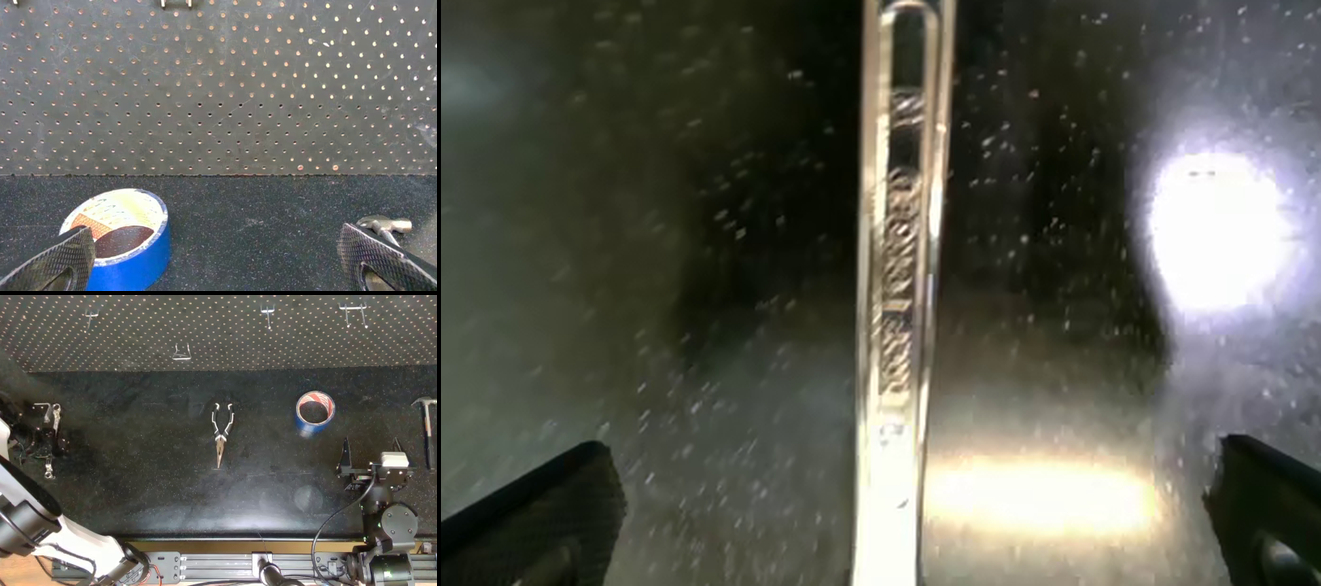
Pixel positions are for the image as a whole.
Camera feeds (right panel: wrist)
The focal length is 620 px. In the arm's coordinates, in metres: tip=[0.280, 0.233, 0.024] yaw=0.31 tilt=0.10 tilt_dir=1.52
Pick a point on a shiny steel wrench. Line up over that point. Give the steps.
Shiny steel wrench: pixel (901, 195)
Spot straight below the gripper: (903, 406)
Offset right in the image ≈ 0.000 m
Offset up in the image ≈ 0.041 m
Image right, in the arm's axes = (cos(yaw), sin(yaw)) = (cos(0.31), sin(0.31)) = (0.952, 0.305)
Image up, in the arm's axes = (-sin(yaw), cos(yaw)) = (-0.305, 0.952)
Move = offset right × image right + offset up × image up = 0.000 × (0.952, 0.305) + 0.041 × (-0.305, 0.952) = (-0.013, 0.039) m
New position = tip + move = (0.280, 0.233) + (-0.013, 0.039) = (0.267, 0.272) m
Length of the move = √((-0.013)² + 0.039²) = 0.041 m
Lined up to begin with (within 0.02 m)? 0.041 ≥ 0.02, so no
